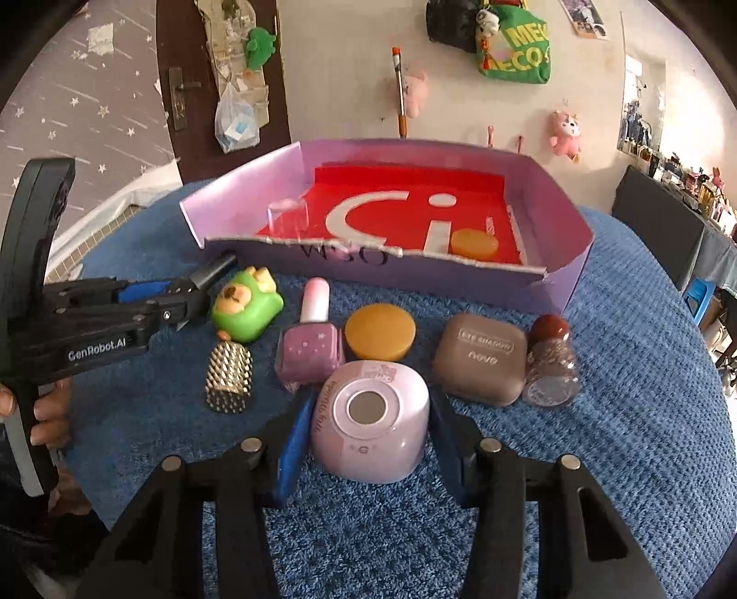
### Checking: how far is the spot at pixel (x=373, y=375) from my camera right now? Roughly is fine.
110 mm

### For the spot at pixel (x=166, y=170) and the pink nail polish bottle at (x=309, y=350), whose distance to the camera is larger?
the spot at pixel (x=166, y=170)

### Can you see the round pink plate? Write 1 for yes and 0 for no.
0

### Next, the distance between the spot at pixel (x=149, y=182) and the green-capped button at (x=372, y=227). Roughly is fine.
No green-capped button in view, so I can't say.

### At which pixel can you see a green bear toy, and how far away, in mm?
(x=246, y=307), 152 mm

### From the camera, how far is the spot at pixel (x=500, y=141)? Roughly is fine.
1020 mm

### In this picture, how far from the camera is the orange round tin at (x=380, y=332)? Roughly is fine.
147 mm

